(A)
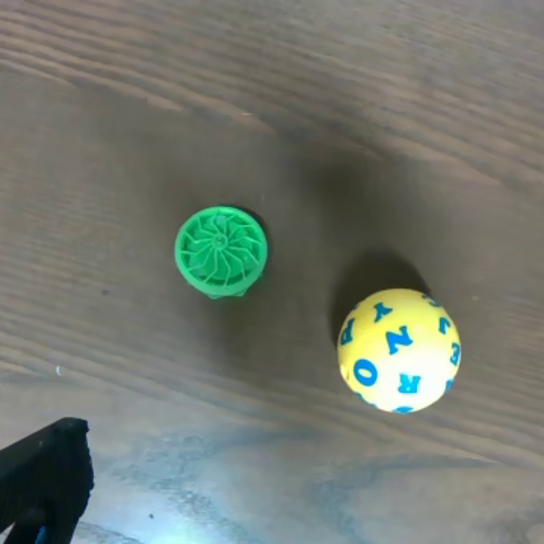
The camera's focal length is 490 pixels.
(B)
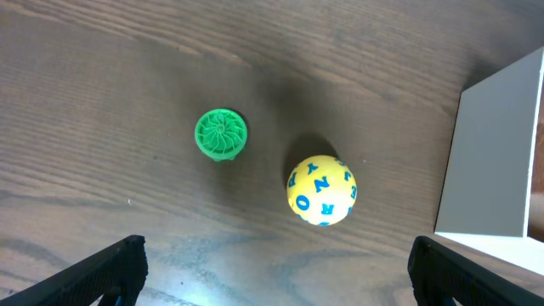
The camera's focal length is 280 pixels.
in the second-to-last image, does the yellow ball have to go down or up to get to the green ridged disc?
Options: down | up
up
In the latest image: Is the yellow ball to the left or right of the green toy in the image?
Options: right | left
right
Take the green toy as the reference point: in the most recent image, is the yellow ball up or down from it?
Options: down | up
down
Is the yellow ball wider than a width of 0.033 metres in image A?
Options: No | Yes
Yes
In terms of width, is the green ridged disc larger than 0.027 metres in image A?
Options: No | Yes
Yes
